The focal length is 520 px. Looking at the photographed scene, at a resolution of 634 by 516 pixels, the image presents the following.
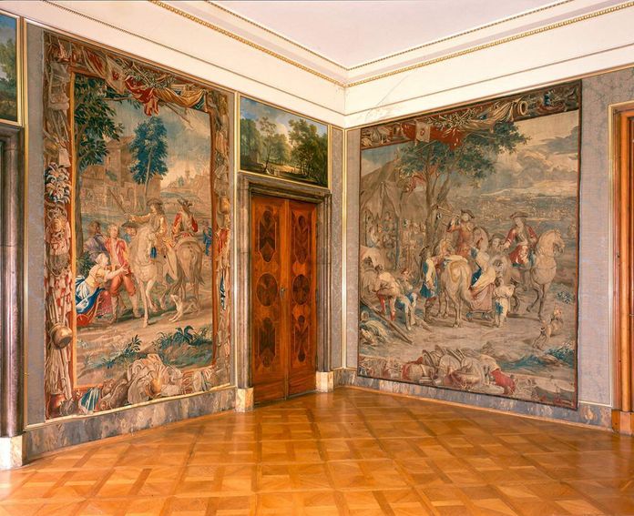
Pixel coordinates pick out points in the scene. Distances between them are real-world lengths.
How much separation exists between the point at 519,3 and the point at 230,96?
11.6 feet

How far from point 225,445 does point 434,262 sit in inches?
144

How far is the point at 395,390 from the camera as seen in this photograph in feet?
24.3

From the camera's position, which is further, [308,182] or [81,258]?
[308,182]

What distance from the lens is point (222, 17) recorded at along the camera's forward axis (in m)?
6.06

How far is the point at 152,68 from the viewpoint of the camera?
5.66m

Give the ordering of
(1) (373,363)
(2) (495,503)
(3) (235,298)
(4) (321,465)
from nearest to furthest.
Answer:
1. (2) (495,503)
2. (4) (321,465)
3. (3) (235,298)
4. (1) (373,363)

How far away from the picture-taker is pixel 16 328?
447 cm

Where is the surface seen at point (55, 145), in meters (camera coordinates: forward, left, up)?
(4.83, 2.42, 1.05)

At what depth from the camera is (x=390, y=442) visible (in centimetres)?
520

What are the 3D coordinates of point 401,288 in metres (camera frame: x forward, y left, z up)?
(7.41, -1.20, -0.44)

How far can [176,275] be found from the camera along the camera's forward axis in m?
5.85

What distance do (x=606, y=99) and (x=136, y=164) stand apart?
5181 mm

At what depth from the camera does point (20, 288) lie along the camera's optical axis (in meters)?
4.51

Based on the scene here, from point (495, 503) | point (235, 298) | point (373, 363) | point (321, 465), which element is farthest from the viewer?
point (373, 363)

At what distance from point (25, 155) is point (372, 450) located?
4.14m

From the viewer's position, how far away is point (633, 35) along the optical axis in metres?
5.59

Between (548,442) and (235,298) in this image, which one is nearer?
(548,442)

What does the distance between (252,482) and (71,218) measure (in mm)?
2937

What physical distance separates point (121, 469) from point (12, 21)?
399cm

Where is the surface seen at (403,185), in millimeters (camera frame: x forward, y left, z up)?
(7422, -1237, 1036)

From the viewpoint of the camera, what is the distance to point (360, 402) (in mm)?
6910

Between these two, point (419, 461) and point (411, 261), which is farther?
point (411, 261)
